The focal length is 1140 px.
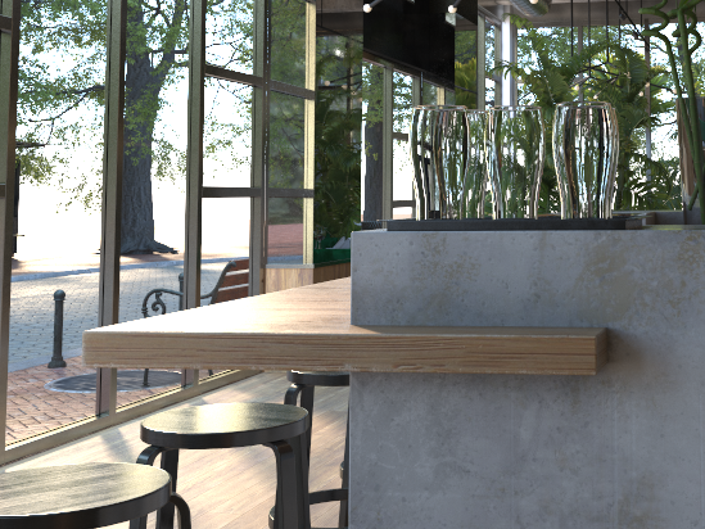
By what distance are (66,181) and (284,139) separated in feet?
7.93

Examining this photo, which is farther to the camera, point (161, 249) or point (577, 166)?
point (161, 249)

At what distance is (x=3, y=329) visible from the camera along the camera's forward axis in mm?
5993

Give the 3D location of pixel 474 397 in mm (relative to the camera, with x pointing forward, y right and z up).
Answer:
(1860, 195, -211)

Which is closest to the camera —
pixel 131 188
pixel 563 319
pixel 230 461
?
pixel 563 319

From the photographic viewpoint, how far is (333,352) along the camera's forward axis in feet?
5.93

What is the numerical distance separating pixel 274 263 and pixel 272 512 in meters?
4.82

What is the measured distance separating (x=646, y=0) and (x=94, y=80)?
10.7 metres

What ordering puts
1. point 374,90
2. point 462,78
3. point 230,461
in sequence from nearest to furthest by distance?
point 230,461
point 374,90
point 462,78

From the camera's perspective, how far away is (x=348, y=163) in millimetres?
9254

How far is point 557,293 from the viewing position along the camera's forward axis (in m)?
1.80

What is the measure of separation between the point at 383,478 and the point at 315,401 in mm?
5577

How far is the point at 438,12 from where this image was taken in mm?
12294

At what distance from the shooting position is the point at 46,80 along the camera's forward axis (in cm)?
628

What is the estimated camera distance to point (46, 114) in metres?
6.30

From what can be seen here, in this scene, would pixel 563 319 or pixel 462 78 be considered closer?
pixel 563 319

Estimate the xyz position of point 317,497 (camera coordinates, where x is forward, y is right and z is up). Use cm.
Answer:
(422, -10, -80)

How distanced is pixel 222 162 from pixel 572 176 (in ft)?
21.4

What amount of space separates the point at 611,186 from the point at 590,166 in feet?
0.49

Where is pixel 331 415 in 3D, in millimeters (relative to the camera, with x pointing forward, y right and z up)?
(6969, -98, -863)

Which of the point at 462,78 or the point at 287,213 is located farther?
the point at 462,78

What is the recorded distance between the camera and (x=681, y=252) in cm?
173

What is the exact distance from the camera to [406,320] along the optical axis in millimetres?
1892
